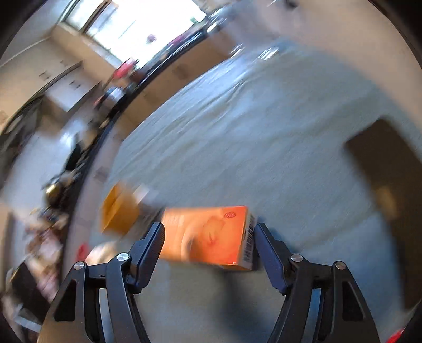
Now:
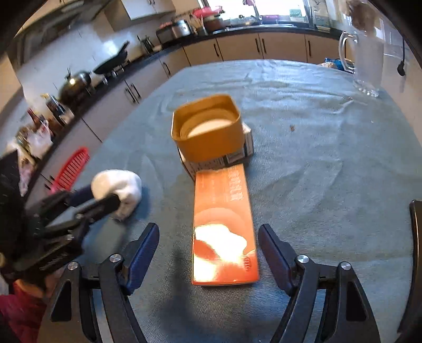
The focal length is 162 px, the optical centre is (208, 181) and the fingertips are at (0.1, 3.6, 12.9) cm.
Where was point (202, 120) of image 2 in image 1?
[121, 200]
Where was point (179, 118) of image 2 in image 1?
[107, 205]
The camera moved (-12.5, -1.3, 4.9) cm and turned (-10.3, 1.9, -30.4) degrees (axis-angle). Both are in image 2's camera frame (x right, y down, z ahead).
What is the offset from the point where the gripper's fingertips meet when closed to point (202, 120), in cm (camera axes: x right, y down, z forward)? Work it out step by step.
In image 1: (121, 200)
Lens distortion: too large to triangulate
Estimated depth ≈ 17.1 cm
Right of the camera ≈ -0.6 cm
Down from the camera ≈ -6.8 cm
Offset = (right, down, depth) − fingertips = (-0.6, -6.8, 17.1) − (0.1, 3.6, 12.9) = (-0.7, -10.4, 4.2) cm
Is that point where the fingertips would close? no
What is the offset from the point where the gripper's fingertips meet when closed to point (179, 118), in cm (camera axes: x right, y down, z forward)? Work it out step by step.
In image 1: (107, 205)
Lens distortion: too large to triangulate
Estimated depth ≈ 16.0 cm
Right of the camera ≈ -3.0 cm
Down from the camera ≈ -6.8 cm
Offset = (right, down, depth) − fingertips = (-3.0, -6.8, 16.0) − (0.1, 3.6, 12.9) = (-3.1, -10.4, 3.1) cm
Is that point where the fingertips would close? no
